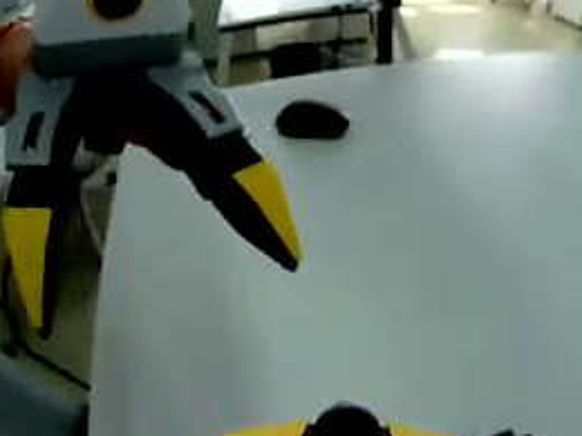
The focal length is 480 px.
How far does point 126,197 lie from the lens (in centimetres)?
54.4

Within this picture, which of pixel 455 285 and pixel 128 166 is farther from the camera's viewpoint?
pixel 128 166

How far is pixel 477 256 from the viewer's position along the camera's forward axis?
0.420 meters

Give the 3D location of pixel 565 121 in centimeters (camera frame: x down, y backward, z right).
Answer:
(-13.7, -59.2, 39.3)

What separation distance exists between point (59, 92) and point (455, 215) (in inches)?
15.32

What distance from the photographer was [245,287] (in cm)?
42.2

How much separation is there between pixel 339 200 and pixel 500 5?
3926mm

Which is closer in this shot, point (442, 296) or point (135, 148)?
point (442, 296)

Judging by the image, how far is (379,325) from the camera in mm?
375

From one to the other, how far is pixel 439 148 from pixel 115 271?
402 mm

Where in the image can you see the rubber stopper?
[345,428]

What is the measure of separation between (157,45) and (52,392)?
270mm

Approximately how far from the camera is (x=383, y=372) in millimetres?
341

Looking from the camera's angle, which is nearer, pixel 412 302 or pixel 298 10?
pixel 412 302

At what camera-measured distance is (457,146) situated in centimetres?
56.4

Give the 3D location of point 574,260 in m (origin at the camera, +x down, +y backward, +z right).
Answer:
(0.044, -0.400, 0.272)

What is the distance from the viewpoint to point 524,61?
0.766 metres

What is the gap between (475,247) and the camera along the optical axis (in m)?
0.430
